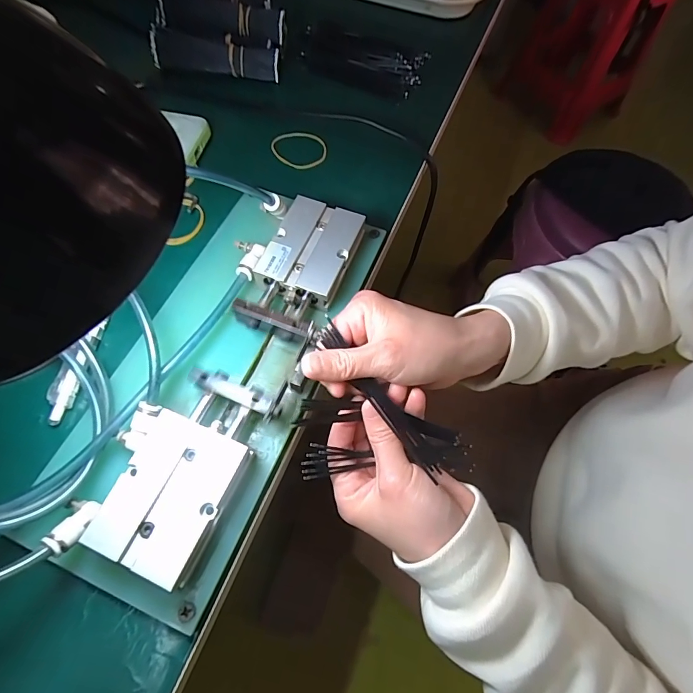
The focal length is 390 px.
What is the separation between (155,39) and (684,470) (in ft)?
1.716

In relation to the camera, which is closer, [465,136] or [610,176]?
[610,176]

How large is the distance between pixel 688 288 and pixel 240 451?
0.307 metres

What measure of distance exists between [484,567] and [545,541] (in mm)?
177

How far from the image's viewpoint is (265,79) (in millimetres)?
390

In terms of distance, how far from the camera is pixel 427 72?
0.492 m

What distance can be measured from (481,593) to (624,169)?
0.730 m

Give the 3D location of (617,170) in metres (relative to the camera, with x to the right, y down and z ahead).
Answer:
(0.453, -0.295, 0.656)

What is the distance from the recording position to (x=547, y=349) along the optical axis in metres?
0.272

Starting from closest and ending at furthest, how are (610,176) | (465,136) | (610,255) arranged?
(610,255), (610,176), (465,136)

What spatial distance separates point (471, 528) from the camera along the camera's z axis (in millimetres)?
217

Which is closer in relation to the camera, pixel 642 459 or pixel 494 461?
pixel 642 459

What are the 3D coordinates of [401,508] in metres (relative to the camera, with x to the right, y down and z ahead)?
(0.031, 0.090, 0.216)

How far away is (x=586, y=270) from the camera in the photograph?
282mm

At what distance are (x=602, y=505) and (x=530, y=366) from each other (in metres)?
0.112

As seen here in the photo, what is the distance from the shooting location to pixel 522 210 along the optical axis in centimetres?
73.3

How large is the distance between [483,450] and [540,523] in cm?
16.4

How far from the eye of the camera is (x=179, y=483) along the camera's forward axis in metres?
0.208

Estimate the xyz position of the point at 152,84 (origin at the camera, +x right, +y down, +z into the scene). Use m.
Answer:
(-0.188, -0.254, 0.380)

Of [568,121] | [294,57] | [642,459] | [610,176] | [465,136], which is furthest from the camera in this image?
[465,136]

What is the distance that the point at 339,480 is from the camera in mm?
247

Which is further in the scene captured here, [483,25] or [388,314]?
[483,25]

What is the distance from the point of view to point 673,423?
0.227 m
